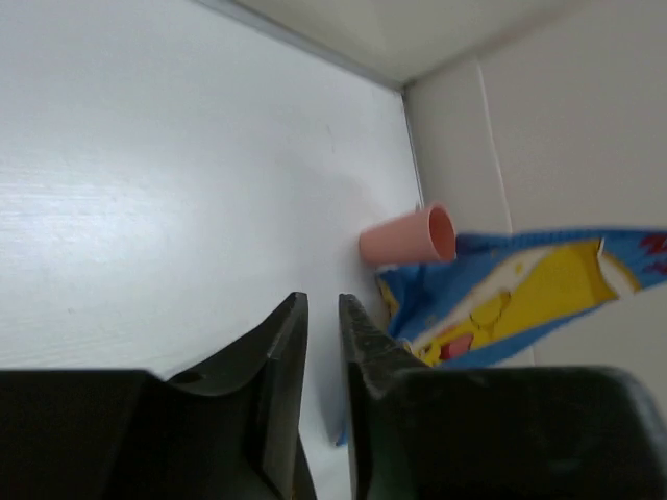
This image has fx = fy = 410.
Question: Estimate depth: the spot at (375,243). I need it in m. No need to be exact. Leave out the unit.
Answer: 0.61

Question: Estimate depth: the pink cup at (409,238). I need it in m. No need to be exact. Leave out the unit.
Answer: 0.57

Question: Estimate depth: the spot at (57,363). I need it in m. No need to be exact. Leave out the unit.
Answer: 0.31

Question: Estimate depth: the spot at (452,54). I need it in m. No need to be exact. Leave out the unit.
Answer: 0.80

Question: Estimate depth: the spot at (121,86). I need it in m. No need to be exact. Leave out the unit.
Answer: 0.39

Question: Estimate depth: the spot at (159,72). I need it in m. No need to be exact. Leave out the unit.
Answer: 0.42

